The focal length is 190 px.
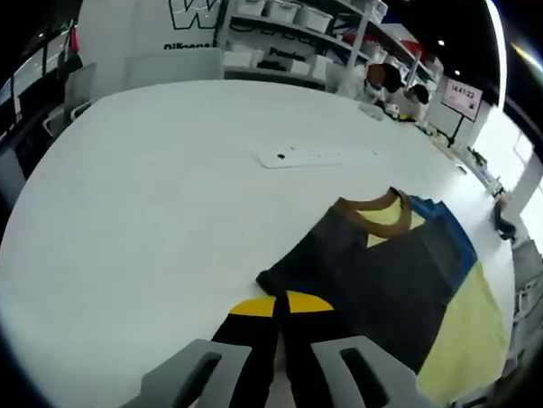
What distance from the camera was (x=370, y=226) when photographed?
172mm

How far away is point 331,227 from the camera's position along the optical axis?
15.7 centimetres

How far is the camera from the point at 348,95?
3.947ft

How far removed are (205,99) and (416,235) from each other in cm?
46.7

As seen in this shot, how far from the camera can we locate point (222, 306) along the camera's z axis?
0.108 meters

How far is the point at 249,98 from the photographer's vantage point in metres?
0.434

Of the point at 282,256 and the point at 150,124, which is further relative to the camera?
the point at 150,124

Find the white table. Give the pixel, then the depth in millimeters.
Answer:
[144,217], 137 millimeters

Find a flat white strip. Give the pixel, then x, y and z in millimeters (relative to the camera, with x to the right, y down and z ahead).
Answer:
(316, 156), at (68, -73, 281)

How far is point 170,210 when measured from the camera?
0.492ft

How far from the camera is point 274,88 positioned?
63.4 centimetres

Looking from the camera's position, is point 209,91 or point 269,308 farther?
point 209,91

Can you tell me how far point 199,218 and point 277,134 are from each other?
0.209m

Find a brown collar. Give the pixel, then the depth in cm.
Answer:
(375, 217), 18.6 cm

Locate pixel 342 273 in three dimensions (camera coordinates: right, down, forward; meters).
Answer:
(0.052, 0.050, 0.127)

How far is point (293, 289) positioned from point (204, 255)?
6.8 centimetres

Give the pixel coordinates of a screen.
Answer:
[462,97]

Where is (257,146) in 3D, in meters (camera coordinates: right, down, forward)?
(-0.020, -0.080, 0.257)

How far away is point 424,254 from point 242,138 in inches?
11.23

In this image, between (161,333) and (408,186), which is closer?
(161,333)

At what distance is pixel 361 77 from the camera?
3.643 feet

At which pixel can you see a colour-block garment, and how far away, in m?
[387, 272], 0.136 m
